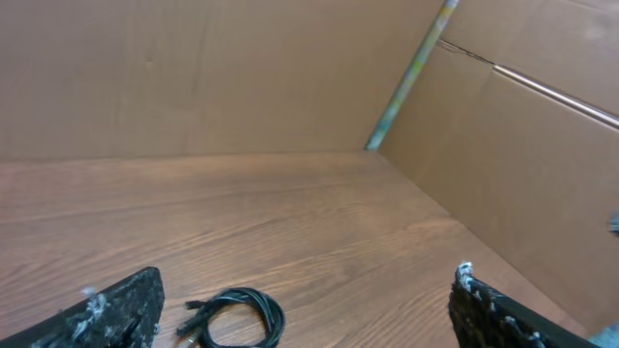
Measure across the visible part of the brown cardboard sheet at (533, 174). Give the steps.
Physical size ≈ 42.4 cm
Edge pixels: (480, 238), (584, 115)
Size in pixels = √((584 − 480)² + (238 − 115)²) = 161 px
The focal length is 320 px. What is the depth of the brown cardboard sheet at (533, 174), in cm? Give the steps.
Depth = focal length × physical size ÷ size in pixels = 320 × 42.4 ÷ 161 = 84.3 cm
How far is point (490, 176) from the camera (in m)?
0.934
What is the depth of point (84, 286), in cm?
44.5
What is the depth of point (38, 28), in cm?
49.5
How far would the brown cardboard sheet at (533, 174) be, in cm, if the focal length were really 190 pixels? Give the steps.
Depth = focal length × physical size ÷ size in pixels = 190 × 42.4 ÷ 161 = 50.0 cm
